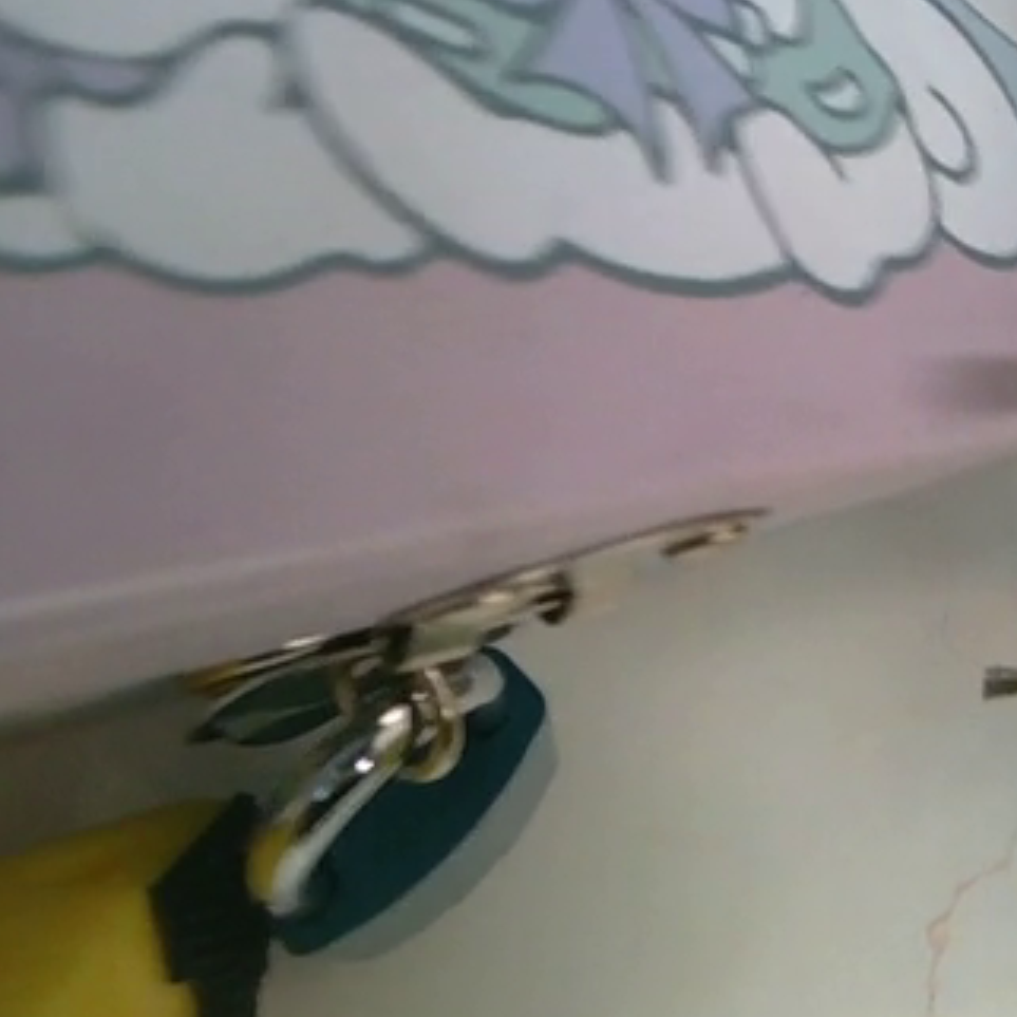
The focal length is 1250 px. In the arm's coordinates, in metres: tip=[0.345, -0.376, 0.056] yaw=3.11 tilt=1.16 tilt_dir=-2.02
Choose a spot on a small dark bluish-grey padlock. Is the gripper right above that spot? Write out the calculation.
Small dark bluish-grey padlock: at (422, 806)
Where the gripper would land: (394, 908)
Offset right in the picture ≈ -0.012 m, ignoring height (the point only appears right of the landing spot because of the viewpoint)
Offset up in the picture ≈ 0.005 m
Picture right, in the arm's axes = (cos(yaw), sin(yaw)) = (cos(3.11), sin(3.11)) = (-1.000, 0.032)
Picture up, in the arm's axes = (-sin(yaw), cos(yaw)) = (-0.032, -1.000)
Move = offset right × picture right + offset up × picture up = -0.012 × (-1.000, 0.032) + 0.005 × (-0.032, -1.000) = (0.012, -0.005) m
Target = tip + move = (0.345, -0.376) + (0.012, -0.005) = (0.357, -0.381) m
Distance to move = √(0.012² + (-0.005)²) = 0.013 m
Lined up (within 0.02 m)? 0.013 < 0.02, so yes
